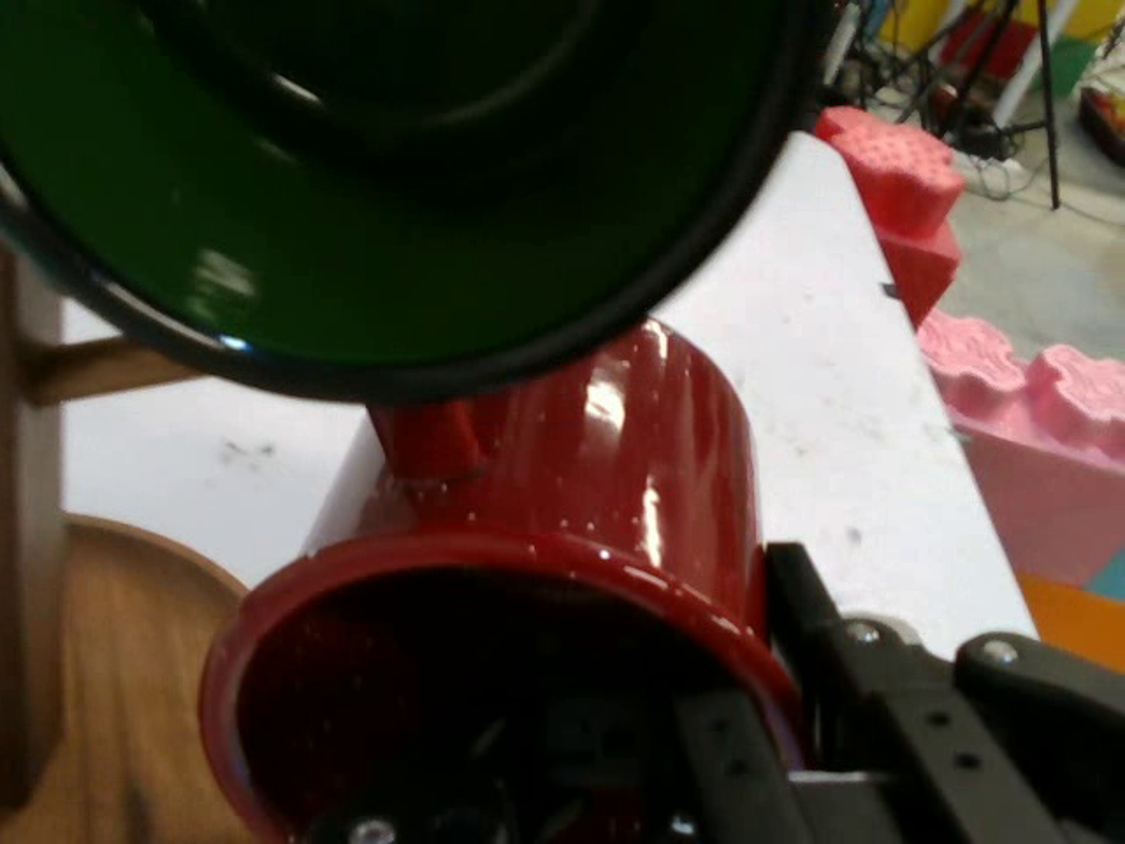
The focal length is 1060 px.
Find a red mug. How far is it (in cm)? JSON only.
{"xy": [559, 517], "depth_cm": 13.2}
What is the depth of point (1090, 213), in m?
2.40
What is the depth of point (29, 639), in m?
0.21
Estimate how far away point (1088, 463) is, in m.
0.99
